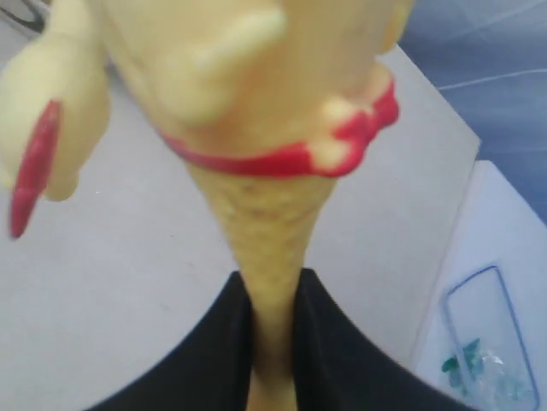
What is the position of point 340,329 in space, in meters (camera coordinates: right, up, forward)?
(0.014, -0.028, 0.085)

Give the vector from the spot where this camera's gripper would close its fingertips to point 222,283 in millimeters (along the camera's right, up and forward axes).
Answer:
(-49, -63, 296)

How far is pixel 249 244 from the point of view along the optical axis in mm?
90

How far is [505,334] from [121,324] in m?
0.629

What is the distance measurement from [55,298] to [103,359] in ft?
0.218

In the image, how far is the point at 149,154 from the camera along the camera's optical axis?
0.376 meters

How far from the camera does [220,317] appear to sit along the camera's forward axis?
8.9 cm

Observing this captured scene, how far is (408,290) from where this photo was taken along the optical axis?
0.583 meters

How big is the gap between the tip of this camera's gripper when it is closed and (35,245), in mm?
272

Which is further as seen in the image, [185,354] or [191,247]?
[191,247]

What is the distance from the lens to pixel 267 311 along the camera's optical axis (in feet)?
0.326

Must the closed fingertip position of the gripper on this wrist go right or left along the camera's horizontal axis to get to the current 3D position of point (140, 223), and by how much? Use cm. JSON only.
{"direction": "left", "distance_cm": 11.5}

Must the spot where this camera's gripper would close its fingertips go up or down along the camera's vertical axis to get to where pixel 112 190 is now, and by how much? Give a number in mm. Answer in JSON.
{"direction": "up", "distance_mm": 29}

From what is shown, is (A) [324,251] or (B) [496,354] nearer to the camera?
(A) [324,251]

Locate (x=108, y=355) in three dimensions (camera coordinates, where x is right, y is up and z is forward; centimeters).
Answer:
(-13.7, -14.0, 35.4)

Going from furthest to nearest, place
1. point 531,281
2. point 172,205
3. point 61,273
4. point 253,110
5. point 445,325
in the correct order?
point 531,281, point 445,325, point 172,205, point 61,273, point 253,110

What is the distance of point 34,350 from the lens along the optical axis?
0.322 meters

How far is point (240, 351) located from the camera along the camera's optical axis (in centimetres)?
8.4

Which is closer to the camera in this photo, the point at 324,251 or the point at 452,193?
the point at 324,251

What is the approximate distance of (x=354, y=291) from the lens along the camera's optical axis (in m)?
0.523

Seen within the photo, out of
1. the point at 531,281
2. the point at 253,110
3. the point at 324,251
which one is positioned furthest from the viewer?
the point at 531,281

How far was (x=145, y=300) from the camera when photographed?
14.65 inches

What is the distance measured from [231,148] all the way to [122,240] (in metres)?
0.317

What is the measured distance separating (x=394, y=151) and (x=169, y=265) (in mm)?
337

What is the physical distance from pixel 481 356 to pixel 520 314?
5.34 inches

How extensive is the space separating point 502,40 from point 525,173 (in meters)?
0.365

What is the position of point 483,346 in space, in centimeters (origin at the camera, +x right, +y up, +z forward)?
(32.9, -24.8, 66.3)
